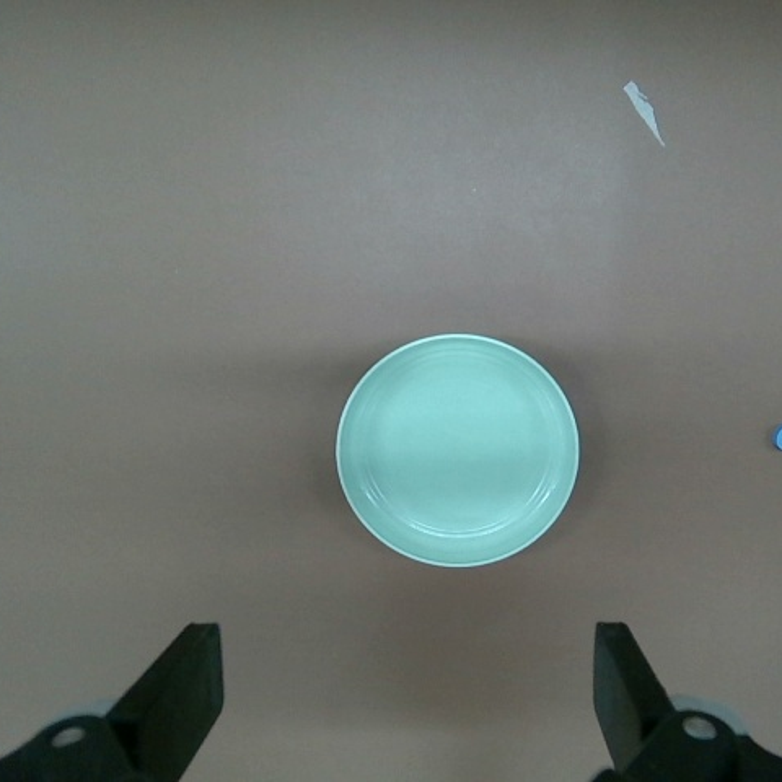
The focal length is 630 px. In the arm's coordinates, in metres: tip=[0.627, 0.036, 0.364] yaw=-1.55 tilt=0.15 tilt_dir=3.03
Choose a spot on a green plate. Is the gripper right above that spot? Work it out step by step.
Green plate: at (456, 439)
Spot straight below the gripper: (445, 369)
Offset right in the picture ≈ 0.008 m
Offset up in the picture ≈ -0.059 m
Picture right, in the arm's axes = (cos(yaw), sin(yaw)) = (cos(-1.55), sin(-1.55)) = (0.021, -1.000)
Picture up, in the arm's axes = (-sin(yaw), cos(yaw)) = (1.000, 0.021)
Move = offset right × picture right + offset up × picture up = 0.008 × (0.021, -1.000) + (-0.059) × (1.000, 0.021) = (-0.059, -0.009) m
New position = tip + move = (0.627, 0.036) + (-0.059, -0.009) = (0.568, 0.027) m
Length of the move = √((-0.059)² + (-0.009)²) = 0.060 m
Lined up (within 0.02 m)? 0.060 ≥ 0.02, so no
